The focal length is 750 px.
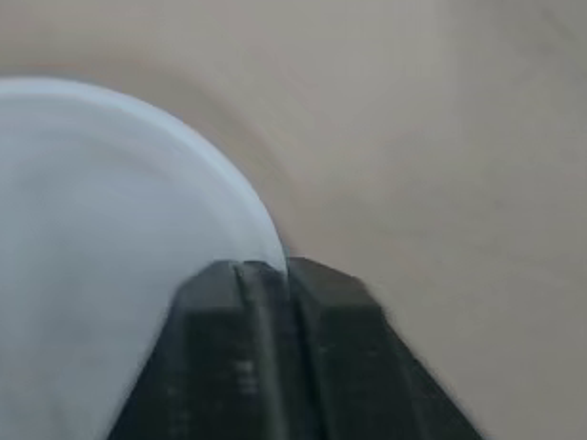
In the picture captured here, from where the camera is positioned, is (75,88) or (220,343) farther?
(75,88)

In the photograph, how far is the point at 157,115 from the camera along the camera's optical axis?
90 mm

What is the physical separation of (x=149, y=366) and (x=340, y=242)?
3.7cm

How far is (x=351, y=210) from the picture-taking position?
0.10 m

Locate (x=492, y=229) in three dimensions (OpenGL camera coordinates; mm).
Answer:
(26, -1, -101)

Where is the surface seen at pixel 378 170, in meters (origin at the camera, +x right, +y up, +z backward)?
(0.011, 0.007, -0.101)

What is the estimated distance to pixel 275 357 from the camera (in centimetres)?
6.5

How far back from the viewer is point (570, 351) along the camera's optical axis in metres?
0.10

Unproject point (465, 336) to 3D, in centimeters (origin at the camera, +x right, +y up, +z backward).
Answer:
(2.1, -1.5, -9.6)

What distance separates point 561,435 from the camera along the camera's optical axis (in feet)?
0.31

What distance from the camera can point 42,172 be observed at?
9.1cm

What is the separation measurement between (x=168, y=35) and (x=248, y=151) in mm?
20

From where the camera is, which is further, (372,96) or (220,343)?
(372,96)

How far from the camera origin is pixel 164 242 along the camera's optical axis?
0.303 ft

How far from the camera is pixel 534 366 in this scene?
0.10 m

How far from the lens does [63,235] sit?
3.60 inches

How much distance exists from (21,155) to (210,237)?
0.03 meters

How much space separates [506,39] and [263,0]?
0.116 ft

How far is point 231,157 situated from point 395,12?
3.3cm

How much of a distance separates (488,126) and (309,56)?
0.03 metres

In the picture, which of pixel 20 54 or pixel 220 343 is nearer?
pixel 220 343
